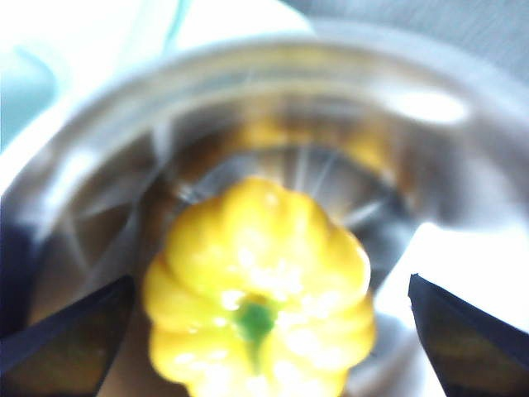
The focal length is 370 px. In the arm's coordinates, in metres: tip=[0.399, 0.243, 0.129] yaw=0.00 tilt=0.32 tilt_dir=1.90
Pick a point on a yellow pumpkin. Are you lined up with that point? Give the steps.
Yellow pumpkin: at (260, 323)
Going straight down, the gripper lands at: (274, 286)
Offset right in the picture ~ -0.003 m
Offset up in the picture ~ -0.008 m
Picture right, in the arm's axes = (cos(yaw), sin(yaw)) = (cos(0.00), sin(0.00)) = (1.000, 0.000)
Picture up, in the arm's axes = (-sin(yaw), cos(yaw)) = (0.000, 1.000)
Move = offset right * picture right + offset up * picture up = -0.003 * (1.000, 0.000) + (-0.008) * (0.000, 1.000) = (-0.003, -0.008) m
Goal = tip + move = (0.399, 0.243) + (-0.003, -0.008) = (0.396, 0.235) m
Length of the move = sqrt((-0.003)**2 + (-0.008)**2) = 0.009 m
Lined up (within 0.02 m)? 0.009 < 0.02, so yes
